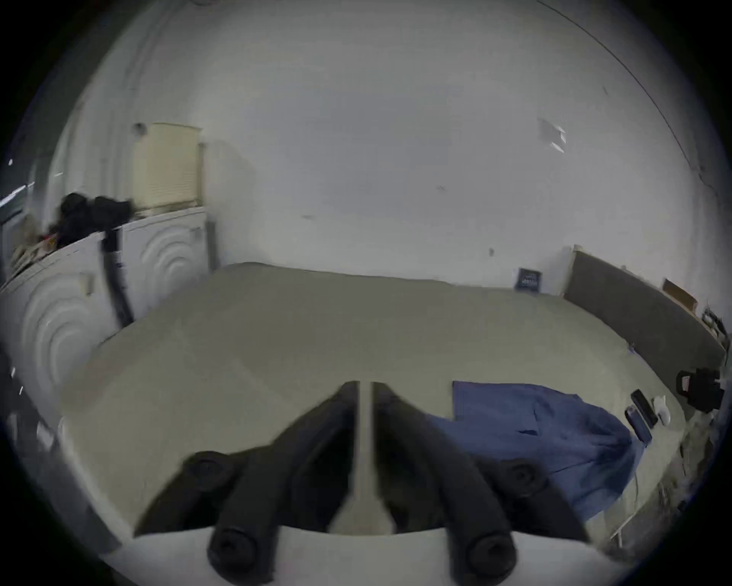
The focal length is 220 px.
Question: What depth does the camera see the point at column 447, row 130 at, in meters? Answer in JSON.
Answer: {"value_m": 0.795}

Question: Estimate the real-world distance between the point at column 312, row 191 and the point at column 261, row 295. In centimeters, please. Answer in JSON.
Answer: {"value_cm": 57.1}

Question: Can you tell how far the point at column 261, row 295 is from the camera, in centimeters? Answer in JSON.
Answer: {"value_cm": 74.2}

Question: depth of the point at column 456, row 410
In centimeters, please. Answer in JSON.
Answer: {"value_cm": 34.6}

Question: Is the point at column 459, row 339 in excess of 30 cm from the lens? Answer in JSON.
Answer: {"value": true}

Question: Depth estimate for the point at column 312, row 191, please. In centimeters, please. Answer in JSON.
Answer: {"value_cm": 97.2}

